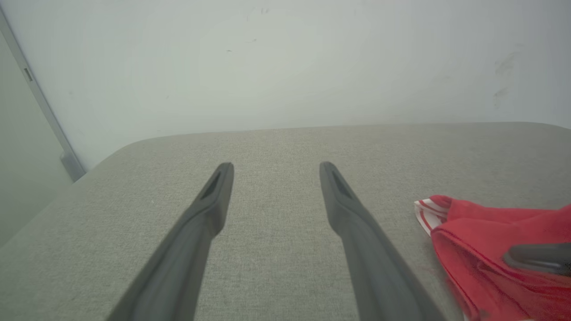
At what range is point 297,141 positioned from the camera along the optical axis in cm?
43.4

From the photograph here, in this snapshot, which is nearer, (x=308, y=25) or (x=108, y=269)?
(x=108, y=269)

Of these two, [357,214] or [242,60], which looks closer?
[357,214]

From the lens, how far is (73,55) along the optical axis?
0.60m

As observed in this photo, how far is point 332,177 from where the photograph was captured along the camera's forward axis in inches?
3.78

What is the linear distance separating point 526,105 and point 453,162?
0.69 meters

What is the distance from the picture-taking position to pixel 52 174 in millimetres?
689

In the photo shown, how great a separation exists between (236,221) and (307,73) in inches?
20.09

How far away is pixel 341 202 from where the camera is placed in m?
0.08

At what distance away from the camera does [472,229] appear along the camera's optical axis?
0.21 meters

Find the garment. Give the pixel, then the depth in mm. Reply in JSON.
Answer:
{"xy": [482, 249], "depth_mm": 186}

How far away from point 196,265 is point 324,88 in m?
0.66

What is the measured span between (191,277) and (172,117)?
29.19 inches

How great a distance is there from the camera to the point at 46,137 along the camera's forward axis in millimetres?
678

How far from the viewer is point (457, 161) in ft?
1.13

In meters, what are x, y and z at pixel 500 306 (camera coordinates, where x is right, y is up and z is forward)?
(0.171, -0.121, 0.158)

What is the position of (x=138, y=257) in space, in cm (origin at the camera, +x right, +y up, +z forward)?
(-15.4, -11.0, 22.6)

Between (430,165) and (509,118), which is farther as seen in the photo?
(509,118)
